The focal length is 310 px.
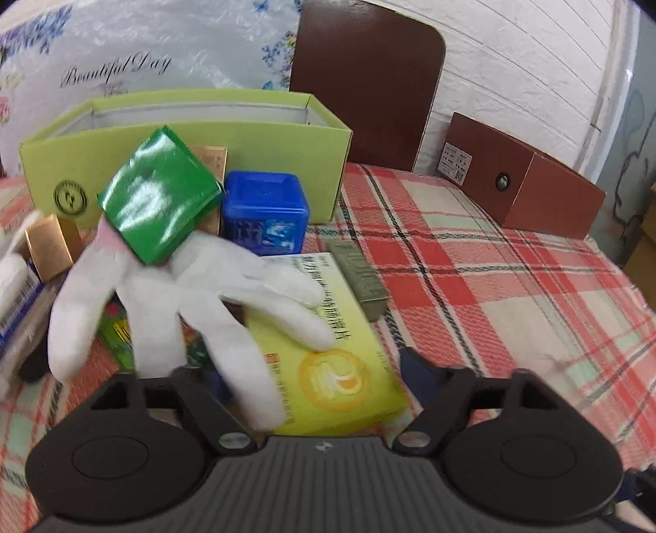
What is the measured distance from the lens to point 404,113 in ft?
1.27

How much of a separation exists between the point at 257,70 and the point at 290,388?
1.199 feet

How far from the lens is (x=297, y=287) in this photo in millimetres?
153

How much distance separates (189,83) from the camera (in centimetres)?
30.0

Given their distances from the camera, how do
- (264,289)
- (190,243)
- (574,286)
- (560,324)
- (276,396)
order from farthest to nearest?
(574,286)
(560,324)
(190,243)
(264,289)
(276,396)

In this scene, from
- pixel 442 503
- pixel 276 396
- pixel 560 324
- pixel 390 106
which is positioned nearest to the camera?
pixel 442 503

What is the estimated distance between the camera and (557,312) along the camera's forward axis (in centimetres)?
24.8

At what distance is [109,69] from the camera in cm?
24.9

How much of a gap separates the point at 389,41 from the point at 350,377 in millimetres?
412

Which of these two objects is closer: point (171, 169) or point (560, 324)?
point (171, 169)

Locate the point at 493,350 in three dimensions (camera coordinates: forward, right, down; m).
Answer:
(0.197, 0.126, 0.054)

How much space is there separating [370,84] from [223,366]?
1.303 ft

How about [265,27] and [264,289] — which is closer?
[264,289]

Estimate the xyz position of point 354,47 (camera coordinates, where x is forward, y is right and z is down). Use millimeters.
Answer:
(313, 41, -300)

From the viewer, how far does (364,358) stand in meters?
0.14

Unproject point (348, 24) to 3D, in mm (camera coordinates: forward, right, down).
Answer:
(290, 32, -324)

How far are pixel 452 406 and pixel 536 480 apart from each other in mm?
35

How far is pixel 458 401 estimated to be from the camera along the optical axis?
2.95 inches

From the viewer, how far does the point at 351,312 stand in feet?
0.53

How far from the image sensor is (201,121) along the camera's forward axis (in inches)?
7.03

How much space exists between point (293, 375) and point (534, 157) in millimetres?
356

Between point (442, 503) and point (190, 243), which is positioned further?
point (190, 243)

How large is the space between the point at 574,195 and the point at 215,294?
500 millimetres
